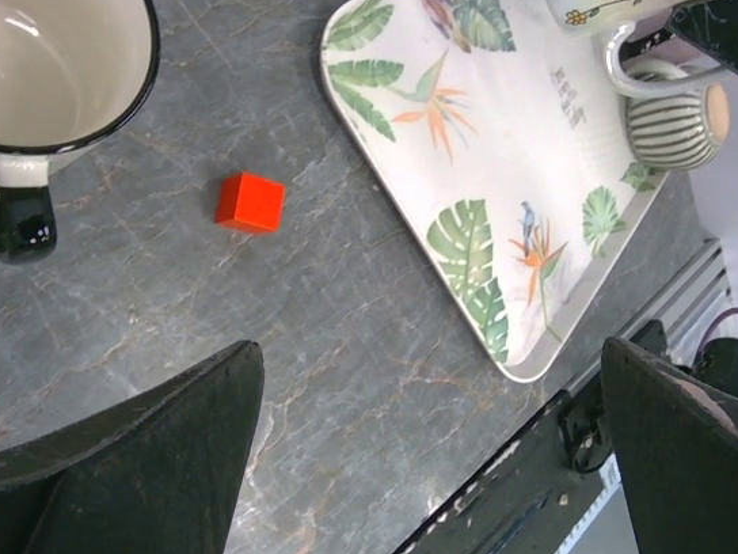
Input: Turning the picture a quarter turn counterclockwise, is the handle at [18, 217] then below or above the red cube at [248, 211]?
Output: below
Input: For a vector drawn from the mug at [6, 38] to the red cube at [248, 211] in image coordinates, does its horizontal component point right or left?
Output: right
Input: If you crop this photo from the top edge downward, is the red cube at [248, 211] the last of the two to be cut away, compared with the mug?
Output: yes
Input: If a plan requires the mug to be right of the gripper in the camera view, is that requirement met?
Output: no
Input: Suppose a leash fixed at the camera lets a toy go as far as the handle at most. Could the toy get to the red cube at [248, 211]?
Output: no
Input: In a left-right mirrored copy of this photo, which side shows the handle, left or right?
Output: right
